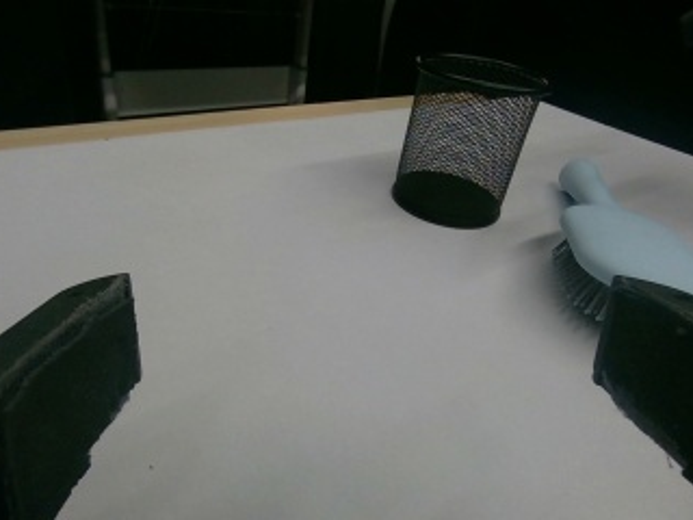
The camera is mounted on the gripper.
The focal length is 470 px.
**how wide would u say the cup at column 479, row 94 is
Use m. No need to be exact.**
about 0.07 m

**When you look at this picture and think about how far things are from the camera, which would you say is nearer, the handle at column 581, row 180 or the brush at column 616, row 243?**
the brush

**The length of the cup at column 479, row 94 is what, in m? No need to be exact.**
about 0.13 m

